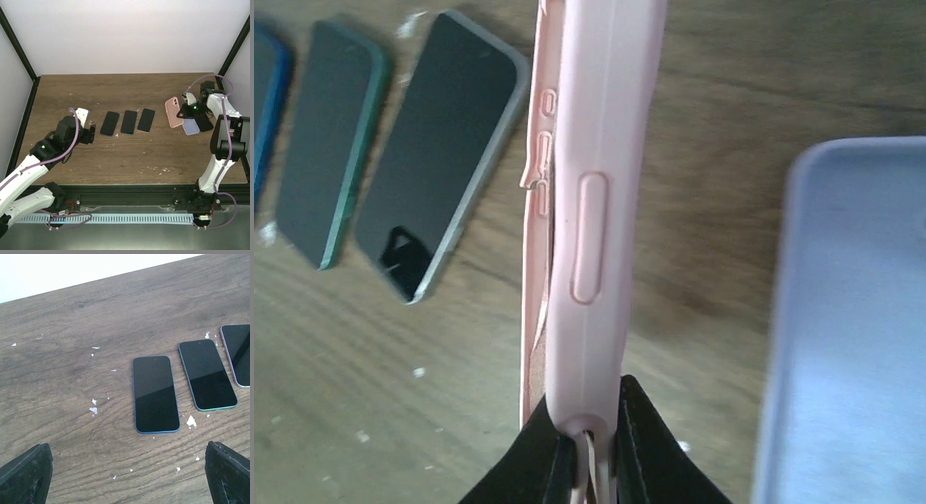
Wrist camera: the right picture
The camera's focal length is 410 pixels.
From where the picture was taken, the pink case at column 590, row 158 is about 5.3 cm away.
Looking through the camera, the surface at column 680, row 239 is about 16.7 cm away.
Straight-line distance, the surface at column 805, row 474 to the surface at column 782, row 210: 9.7 cm.
The camera sees the surface at column 735, row 46 at a depth of 15.3 cm.
The 3D distance between the pink case at column 590, row 158 and the surface at column 735, row 46 comes to 13.1 cm.
The surface at column 310, row 290 and the surface at column 680, row 239 are 26.5 cm apart.
Relative to the surface at column 851, row 448, the surface at column 724, row 474 is further back by 2.3 cm.
Between the surface at column 310, row 290 and the surface at column 782, row 210, the lens is nearest to the surface at column 782, row 210.
